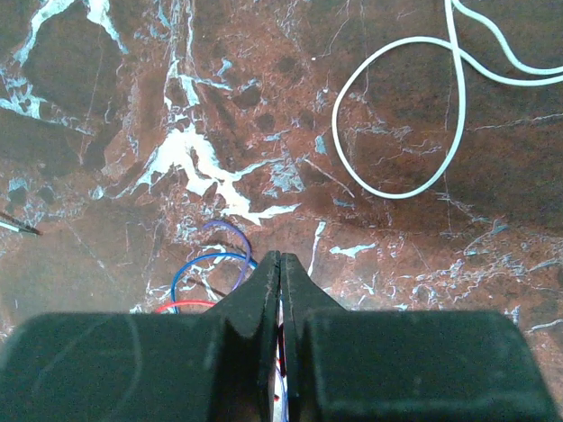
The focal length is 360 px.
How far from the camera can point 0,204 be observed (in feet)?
0.81

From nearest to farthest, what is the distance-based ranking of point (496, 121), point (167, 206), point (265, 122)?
1. point (496, 121)
2. point (265, 122)
3. point (167, 206)

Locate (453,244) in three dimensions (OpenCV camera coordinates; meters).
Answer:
(0.077, 0.015, 0.157)

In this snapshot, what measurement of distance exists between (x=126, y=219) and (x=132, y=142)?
46 millimetres

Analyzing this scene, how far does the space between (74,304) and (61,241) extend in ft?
0.14

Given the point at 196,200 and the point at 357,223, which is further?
the point at 196,200

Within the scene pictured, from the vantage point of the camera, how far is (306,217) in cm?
17.7

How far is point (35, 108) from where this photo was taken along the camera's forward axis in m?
0.22

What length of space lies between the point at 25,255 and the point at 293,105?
0.705ft

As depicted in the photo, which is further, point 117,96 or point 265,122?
point 117,96

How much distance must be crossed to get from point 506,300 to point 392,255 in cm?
5.2

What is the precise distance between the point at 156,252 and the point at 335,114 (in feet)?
0.42

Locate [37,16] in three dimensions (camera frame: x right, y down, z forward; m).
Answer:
(-0.147, -0.117, 0.213)

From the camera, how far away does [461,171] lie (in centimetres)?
15.2

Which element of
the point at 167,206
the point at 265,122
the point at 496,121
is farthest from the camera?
the point at 167,206

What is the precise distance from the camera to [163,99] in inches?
7.61

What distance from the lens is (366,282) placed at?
0.17 metres

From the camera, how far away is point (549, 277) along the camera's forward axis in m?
0.15

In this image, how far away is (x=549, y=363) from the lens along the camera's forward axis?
0.15 metres

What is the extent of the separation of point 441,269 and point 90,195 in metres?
0.20

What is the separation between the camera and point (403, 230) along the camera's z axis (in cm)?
16.3

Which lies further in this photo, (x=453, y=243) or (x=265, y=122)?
(x=265, y=122)

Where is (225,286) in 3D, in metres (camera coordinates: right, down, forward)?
(-0.031, 0.042, 0.197)
